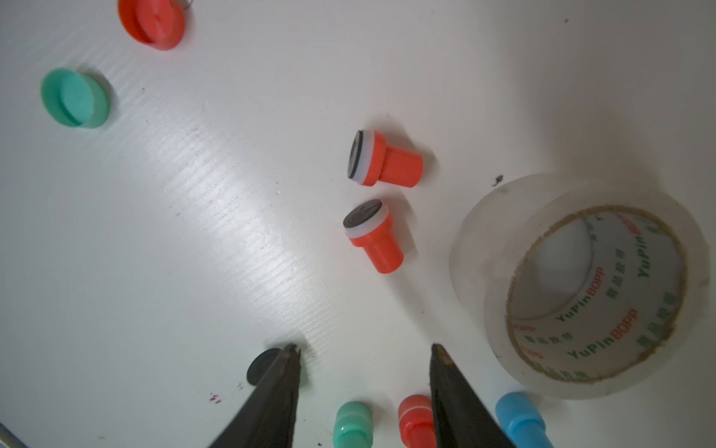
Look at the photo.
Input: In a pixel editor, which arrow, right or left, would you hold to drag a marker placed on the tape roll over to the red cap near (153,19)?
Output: left
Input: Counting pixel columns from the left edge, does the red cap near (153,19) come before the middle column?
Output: yes
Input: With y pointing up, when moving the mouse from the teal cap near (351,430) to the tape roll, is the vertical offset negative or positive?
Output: positive
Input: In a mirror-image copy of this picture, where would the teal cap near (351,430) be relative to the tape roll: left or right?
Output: right
